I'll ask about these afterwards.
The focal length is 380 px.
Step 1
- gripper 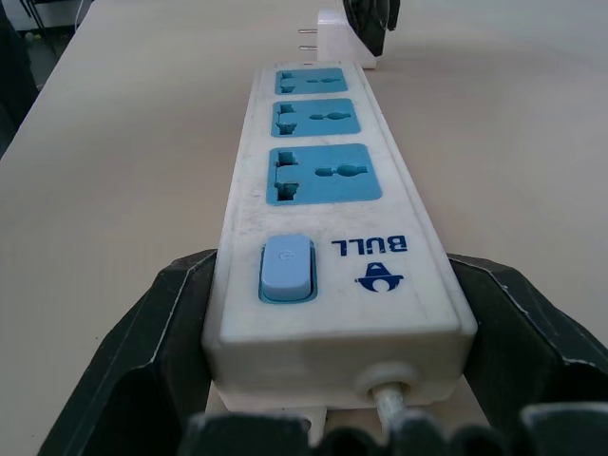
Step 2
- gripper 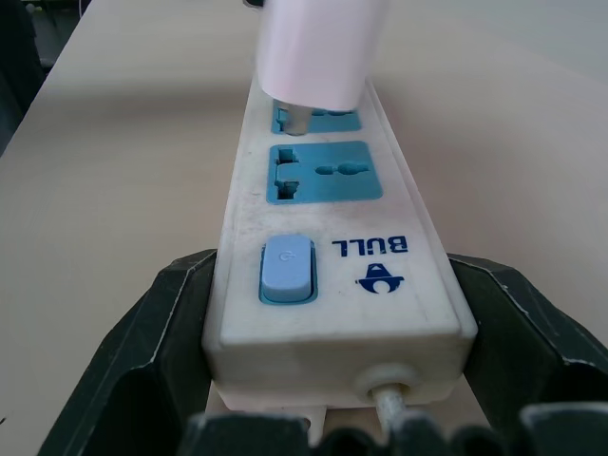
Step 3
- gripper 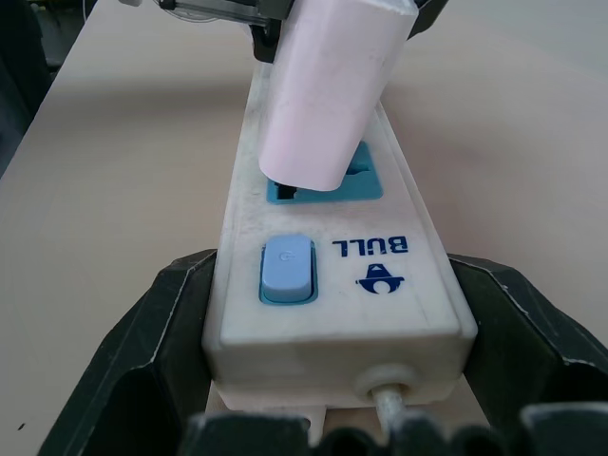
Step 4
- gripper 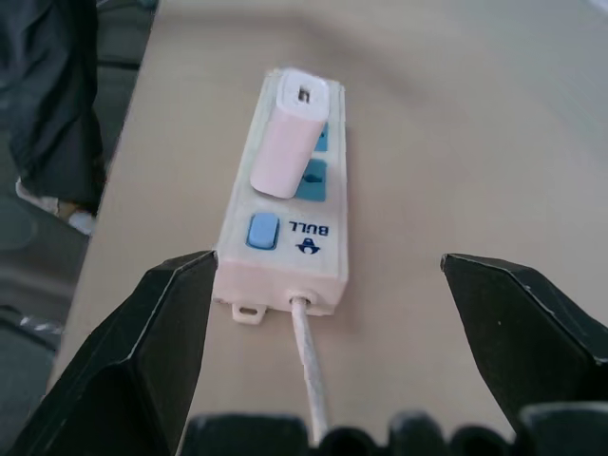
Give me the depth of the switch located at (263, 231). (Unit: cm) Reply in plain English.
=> I'd say 16.6 cm.
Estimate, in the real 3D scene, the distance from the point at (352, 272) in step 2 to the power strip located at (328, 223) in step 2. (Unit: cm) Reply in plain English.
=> Looks like 1.7 cm.
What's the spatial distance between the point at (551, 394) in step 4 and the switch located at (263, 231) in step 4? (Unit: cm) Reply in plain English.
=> approx 12.1 cm
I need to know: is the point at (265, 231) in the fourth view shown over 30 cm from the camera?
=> nope
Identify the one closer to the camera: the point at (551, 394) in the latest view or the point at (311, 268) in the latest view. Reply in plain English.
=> The point at (551, 394) in the latest view is closer.
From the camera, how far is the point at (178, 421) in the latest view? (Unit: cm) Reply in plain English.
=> The depth is 7.0 cm.
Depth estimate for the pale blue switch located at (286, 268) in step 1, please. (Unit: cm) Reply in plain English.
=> It's 7.9 cm away.
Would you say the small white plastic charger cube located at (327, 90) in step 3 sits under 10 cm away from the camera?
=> yep
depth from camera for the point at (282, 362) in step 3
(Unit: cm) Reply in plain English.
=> It's 7.5 cm away.
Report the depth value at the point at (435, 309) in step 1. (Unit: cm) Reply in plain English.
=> The camera is 7.3 cm from the point at (435, 309) in step 1.
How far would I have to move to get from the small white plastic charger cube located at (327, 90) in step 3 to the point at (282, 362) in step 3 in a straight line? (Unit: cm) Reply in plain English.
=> 5.8 cm
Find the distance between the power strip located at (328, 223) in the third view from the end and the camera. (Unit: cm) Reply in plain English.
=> Its depth is about 9.4 cm.
